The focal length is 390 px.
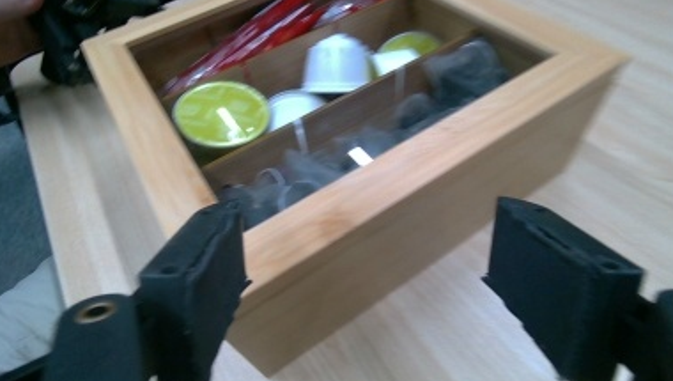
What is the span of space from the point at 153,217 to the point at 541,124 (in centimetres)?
24.6

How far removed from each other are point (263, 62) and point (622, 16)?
0.341 metres

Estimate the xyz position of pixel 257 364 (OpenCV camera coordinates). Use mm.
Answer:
(-37, 81, 178)

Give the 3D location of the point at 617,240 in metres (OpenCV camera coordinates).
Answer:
(0.163, 0.029, 0.223)

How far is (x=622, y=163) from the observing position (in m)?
0.256

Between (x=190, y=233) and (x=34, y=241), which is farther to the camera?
(x=34, y=241)

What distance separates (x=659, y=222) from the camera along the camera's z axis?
228 mm

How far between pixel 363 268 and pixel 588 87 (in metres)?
0.145

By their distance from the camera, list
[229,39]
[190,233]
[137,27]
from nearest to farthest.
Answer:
1. [190,233]
2. [137,27]
3. [229,39]

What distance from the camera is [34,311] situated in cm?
32.0

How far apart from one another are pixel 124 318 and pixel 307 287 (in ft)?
0.328

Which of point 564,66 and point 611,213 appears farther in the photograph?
point 611,213

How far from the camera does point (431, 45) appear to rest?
268 mm

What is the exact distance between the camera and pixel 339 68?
9.44 inches

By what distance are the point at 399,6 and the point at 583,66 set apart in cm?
13.6

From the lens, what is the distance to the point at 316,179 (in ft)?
0.640

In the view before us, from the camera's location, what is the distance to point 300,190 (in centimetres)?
19.2

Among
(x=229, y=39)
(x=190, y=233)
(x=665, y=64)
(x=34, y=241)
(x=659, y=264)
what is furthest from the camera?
(x=34, y=241)

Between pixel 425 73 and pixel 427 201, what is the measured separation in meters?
0.093

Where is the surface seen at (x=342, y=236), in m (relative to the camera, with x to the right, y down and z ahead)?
(0.002, 0.018, 0.148)

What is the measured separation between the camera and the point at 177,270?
0.068m

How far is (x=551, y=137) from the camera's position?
0.673 feet

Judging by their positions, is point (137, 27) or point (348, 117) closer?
point (348, 117)
